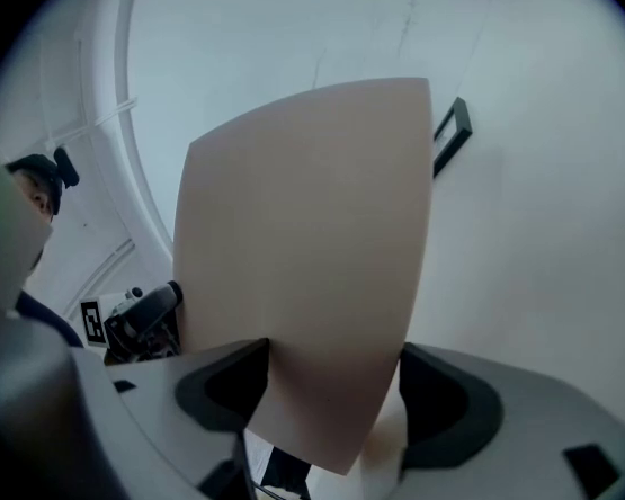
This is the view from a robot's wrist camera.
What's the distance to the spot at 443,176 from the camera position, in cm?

20.7 cm

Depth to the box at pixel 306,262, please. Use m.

0.080 m

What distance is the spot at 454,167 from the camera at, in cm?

17.7 cm

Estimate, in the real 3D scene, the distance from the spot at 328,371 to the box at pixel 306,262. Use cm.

5.5 cm

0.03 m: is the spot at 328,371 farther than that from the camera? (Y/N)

Y

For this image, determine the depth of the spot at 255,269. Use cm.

9.5 cm

